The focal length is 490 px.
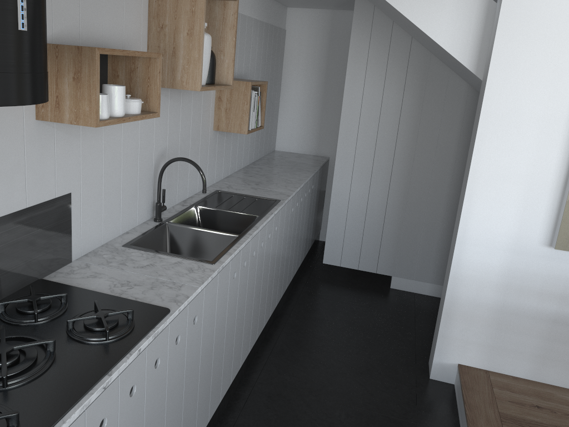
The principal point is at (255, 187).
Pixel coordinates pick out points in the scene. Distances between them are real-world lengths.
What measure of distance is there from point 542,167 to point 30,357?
247 cm

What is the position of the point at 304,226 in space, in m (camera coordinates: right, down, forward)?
(0.40, 0.32, 4.08)

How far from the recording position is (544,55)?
2.42 metres

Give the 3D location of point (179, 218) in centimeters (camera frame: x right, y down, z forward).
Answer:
(-43, 18, 274)

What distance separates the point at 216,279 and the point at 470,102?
258 centimetres

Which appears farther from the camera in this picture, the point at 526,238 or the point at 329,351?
the point at 329,351

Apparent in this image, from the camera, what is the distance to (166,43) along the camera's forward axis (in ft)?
7.63

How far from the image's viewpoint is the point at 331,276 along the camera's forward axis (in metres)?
4.29

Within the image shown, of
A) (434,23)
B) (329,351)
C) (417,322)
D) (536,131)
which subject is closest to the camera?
(536,131)

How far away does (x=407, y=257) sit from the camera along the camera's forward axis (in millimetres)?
4046

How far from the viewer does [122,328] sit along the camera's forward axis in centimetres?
155

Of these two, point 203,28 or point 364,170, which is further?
point 364,170

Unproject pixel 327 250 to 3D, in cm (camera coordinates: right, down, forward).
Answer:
(61, 55, 424)

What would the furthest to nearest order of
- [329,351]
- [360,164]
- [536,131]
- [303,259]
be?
[303,259] → [360,164] → [329,351] → [536,131]

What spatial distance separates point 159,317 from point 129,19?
1312 mm

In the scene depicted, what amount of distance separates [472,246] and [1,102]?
246cm

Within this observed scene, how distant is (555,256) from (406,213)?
143 cm

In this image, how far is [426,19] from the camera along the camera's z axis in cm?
269

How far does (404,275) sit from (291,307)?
106cm

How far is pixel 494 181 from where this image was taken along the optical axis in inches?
103

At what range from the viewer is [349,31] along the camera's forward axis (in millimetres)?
4628

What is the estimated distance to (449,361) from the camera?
9.47ft
